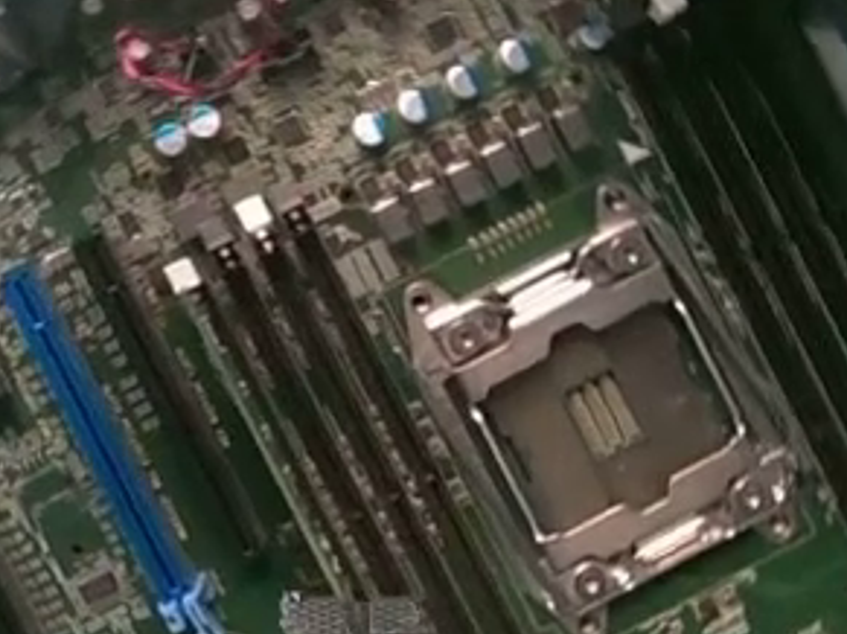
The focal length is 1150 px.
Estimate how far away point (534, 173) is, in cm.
29.6
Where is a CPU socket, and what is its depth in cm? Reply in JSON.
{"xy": [615, 446], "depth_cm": 29.4}
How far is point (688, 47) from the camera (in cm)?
29.5
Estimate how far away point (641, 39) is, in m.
0.285
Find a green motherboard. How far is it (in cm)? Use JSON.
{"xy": [202, 283], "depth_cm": 29.0}
